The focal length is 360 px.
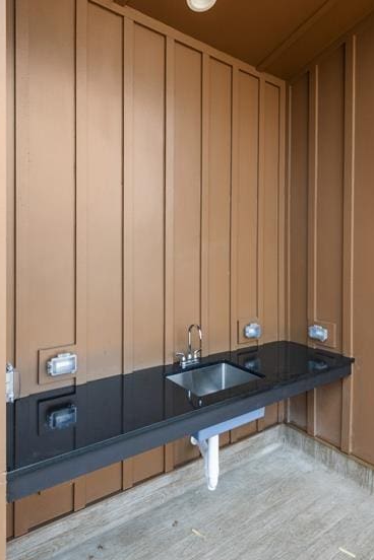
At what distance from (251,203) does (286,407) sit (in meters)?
1.61

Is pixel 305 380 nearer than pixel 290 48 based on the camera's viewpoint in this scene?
Yes

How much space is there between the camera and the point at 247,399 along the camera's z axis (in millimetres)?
1750

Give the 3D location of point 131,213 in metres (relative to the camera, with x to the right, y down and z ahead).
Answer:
(-0.30, -0.37, 2.01)

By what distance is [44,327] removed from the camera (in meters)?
1.76

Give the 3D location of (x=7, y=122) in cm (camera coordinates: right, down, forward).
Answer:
(-80, -70, 162)

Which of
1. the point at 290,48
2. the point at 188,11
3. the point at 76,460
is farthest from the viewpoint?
the point at 290,48

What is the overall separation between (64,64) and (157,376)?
165 cm

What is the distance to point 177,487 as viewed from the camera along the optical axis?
2271 millimetres

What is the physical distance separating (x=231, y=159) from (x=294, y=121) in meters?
0.70

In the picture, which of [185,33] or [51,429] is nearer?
[51,429]

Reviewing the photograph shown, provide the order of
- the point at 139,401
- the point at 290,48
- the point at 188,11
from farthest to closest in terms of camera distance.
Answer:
1. the point at 290,48
2. the point at 188,11
3. the point at 139,401

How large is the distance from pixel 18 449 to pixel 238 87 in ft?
7.97

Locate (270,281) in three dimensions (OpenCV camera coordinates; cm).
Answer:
(64, 1, 276)

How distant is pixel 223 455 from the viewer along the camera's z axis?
99.2 inches

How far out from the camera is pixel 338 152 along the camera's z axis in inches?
95.1

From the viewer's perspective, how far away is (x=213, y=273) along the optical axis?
241cm

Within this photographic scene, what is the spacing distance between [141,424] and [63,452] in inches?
12.2

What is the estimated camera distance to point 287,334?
2828 mm

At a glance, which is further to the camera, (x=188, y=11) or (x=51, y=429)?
(x=188, y=11)

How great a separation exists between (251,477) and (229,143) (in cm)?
225

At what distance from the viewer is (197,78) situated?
88.7 inches

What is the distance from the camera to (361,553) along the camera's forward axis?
182cm
